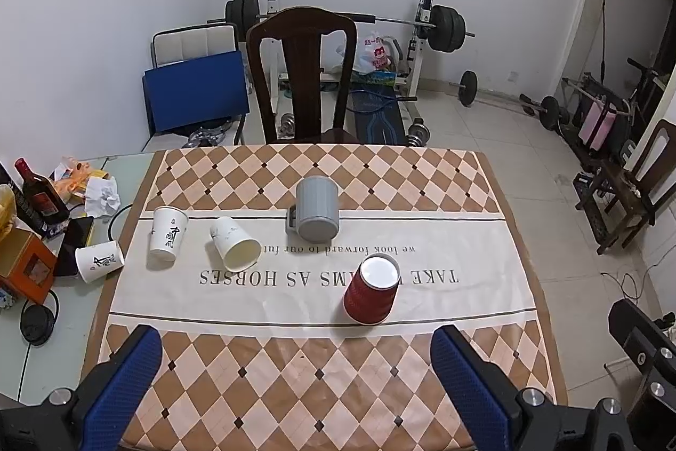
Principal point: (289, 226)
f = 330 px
Q1. Write the position of the bottle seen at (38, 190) relative to the camera as x, y, z, in cm, using the axes x right, y down, z forward.
A1. (-59.3, -9.4, 58.6)

